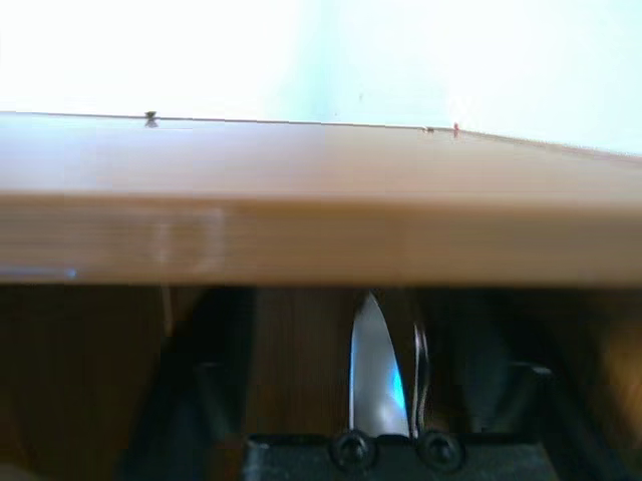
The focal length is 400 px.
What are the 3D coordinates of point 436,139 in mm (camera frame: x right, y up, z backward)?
(30, 25, -99)

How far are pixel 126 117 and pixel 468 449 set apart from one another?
0.162 meters

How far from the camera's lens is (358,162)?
0.211 ft

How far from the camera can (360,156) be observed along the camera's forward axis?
0.070 metres

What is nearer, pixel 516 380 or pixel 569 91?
pixel 516 380

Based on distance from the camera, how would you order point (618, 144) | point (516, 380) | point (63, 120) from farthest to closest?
point (63, 120), point (618, 144), point (516, 380)

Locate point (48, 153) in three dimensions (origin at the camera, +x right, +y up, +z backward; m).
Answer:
(-0.048, 0.016, -0.071)

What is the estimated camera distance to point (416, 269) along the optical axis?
1.77 inches

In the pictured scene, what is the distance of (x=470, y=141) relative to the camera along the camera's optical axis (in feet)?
0.306

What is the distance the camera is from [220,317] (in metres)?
0.083

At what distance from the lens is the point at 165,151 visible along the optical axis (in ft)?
0.252

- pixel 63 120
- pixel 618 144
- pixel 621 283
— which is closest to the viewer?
pixel 621 283

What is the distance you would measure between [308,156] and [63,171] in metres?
0.040

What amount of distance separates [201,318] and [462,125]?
0.430ft

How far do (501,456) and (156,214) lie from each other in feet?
0.209

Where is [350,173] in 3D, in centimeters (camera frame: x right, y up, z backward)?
(0.5, 0.9, -5.6)

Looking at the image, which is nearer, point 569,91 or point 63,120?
point 569,91

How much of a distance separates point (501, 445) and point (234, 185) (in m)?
0.059

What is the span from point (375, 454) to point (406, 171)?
4.5 centimetres

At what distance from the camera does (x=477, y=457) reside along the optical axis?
62 millimetres

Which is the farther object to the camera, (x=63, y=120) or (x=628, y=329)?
(x=63, y=120)

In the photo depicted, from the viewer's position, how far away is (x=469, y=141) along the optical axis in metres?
0.094

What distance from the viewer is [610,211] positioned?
1.90 inches
